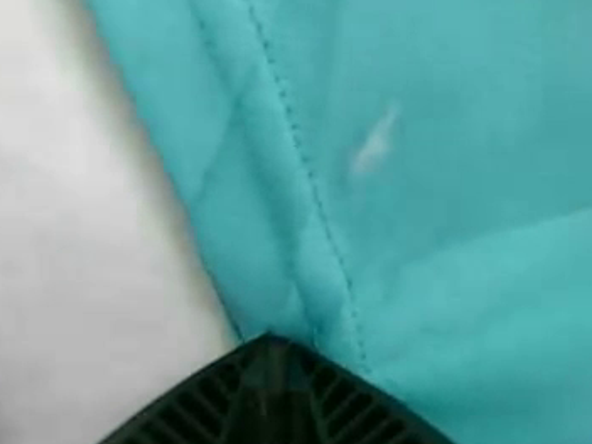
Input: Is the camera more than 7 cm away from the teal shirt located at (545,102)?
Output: yep
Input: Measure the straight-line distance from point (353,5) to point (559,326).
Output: approx. 5.7 cm
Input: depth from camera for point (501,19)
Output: approx. 11.0 cm
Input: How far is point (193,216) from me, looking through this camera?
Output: approx. 11.9 cm
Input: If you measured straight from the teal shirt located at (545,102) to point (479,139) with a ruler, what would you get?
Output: approx. 1.1 cm
